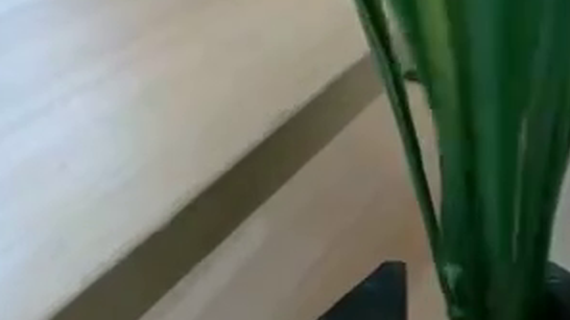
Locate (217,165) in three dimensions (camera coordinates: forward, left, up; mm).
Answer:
(107, 11, -1)

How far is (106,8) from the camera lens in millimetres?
180

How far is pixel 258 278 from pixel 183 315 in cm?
3.7

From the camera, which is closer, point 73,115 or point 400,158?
point 73,115

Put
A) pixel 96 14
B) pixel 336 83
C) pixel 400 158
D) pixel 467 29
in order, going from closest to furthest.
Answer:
1. pixel 467 29
2. pixel 336 83
3. pixel 96 14
4. pixel 400 158

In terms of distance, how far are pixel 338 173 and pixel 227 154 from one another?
0.239 metres

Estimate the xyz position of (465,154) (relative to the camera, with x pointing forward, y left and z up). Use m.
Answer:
(0.073, -0.022, 0.001)

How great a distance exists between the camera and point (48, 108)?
13.8cm

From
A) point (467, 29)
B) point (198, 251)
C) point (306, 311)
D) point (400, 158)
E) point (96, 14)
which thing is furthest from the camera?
point (400, 158)

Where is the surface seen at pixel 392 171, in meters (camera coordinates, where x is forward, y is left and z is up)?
(0.335, -0.059, -0.006)

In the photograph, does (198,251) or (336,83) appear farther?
(336,83)

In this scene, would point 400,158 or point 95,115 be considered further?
point 400,158

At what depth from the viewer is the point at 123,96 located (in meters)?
0.135

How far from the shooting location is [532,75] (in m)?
0.068

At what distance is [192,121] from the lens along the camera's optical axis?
121 mm

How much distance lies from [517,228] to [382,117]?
1.004ft

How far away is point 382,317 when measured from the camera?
0.080m

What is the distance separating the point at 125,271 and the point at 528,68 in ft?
0.206

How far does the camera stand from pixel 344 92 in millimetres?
123

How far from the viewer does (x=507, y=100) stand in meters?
0.069

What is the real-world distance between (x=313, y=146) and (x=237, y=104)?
1.7 cm

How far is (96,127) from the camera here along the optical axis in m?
0.127

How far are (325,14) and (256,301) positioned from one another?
17.0 cm
